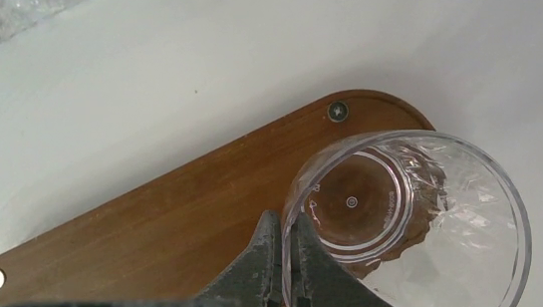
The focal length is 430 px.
How far from the camera would you say pixel (480,84) is (cm)? Just the number.
25.8
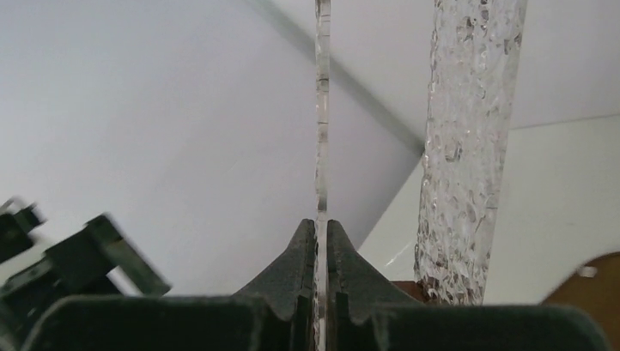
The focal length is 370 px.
How far from the camera would you say pixel (544,304) is (cm)? Just the number.
36.2
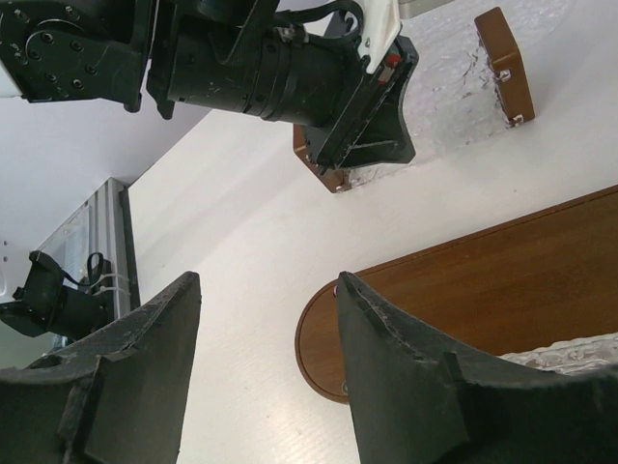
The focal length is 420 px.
How far from the camera would you say pixel (288,383) is (cm)? Just the number.
36.3
